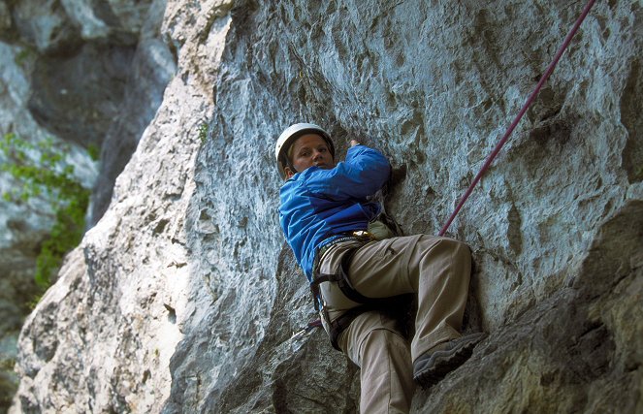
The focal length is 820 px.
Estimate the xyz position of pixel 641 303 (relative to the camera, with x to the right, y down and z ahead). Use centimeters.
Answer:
(140, 42, 356)

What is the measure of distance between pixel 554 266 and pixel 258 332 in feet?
10.4

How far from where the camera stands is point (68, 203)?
1617cm

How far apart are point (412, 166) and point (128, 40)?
443 inches

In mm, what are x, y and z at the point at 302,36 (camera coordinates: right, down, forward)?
(-159, -1397, 6676)

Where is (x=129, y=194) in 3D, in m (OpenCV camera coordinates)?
(-2.53, -0.17, 10.73)

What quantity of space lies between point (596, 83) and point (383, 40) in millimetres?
1695

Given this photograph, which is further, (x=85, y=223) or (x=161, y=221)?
(x=85, y=223)

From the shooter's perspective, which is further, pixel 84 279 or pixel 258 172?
pixel 84 279

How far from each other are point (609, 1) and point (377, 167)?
187 centimetres

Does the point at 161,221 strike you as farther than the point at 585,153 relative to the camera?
Yes

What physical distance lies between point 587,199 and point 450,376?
1.21 metres

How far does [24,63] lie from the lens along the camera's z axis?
55.0ft

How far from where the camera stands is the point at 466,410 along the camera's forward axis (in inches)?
157

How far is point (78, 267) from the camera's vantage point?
38.9 feet

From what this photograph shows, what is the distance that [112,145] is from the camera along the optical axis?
48.0ft

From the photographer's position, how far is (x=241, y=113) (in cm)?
815

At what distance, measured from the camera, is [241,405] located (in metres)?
5.96

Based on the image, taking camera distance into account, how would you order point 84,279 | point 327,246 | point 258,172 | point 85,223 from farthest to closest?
1. point 85,223
2. point 84,279
3. point 258,172
4. point 327,246

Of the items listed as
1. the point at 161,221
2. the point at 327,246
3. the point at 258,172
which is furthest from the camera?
the point at 161,221

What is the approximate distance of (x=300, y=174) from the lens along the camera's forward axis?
233 inches

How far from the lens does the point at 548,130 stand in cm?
473

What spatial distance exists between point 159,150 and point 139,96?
13.4 feet
